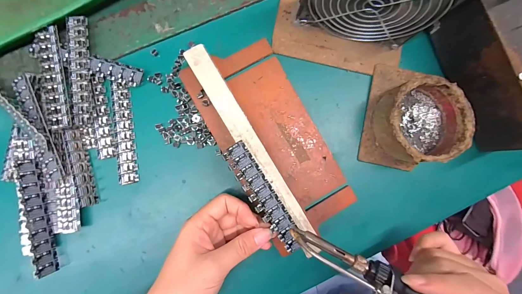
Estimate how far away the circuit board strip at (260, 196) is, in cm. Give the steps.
Edge pixels: (231, 146), (296, 249)
Physical size ≈ 11.0 cm
Apparent size = √((296 − 231)² + (249 − 146)²) = 122 px
Focal length ≈ 250 px
Depth = focal length × physical size / apparent size = 250 × 11.0 / 122 = 22.5 cm
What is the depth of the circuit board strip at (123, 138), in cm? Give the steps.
Edge pixels: (119, 82), (129, 183)
Physical size ≈ 10.6 cm
Apparent size = √((129 − 119)² + (183 − 82)²) = 101 px
Depth = focal length × physical size / apparent size = 250 × 10.6 / 101 = 26.2 cm
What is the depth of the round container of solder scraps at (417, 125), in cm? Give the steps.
Edge pixels: (371, 119), (474, 119)
Physical size ≈ 10.7 cm
Apparent size = 474 − 371 = 103 px
Depth = focal length × physical size / apparent size = 250 × 10.7 / 103 = 26.0 cm
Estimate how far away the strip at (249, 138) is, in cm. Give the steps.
Edge pixels: (191, 47), (301, 229)
Physical size ≈ 20.8 cm
Apparent size = √((301 − 191)² + (229 − 47)²) = 213 px
Depth = focal length × physical size / apparent size = 250 × 20.8 / 213 = 24.4 cm
